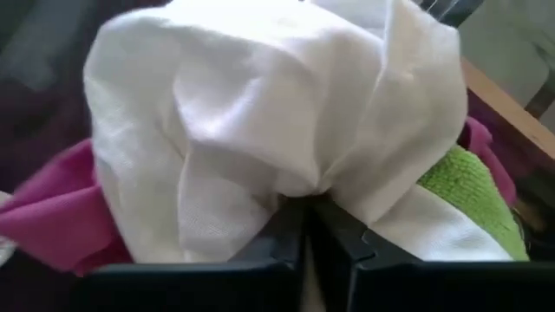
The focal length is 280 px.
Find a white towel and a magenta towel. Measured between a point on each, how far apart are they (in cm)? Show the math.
White towel: pixel (258, 102), depth: about 8.3 cm
Magenta towel: pixel (56, 220), depth: about 10.0 cm
Difference in the image plane: about 8.4 cm
Depth difference = 10.0 - 8.3 = 1.7 cm
Straight-line distance = sqrt(difference in the image plane^2 + depth difference^2) = sqrt(8.4^2 + 1.7^2) = 8.6 cm
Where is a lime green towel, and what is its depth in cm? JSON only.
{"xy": [457, 178], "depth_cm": 10.1}
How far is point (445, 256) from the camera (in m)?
0.089
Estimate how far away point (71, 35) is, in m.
0.153
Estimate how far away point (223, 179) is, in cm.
9.1
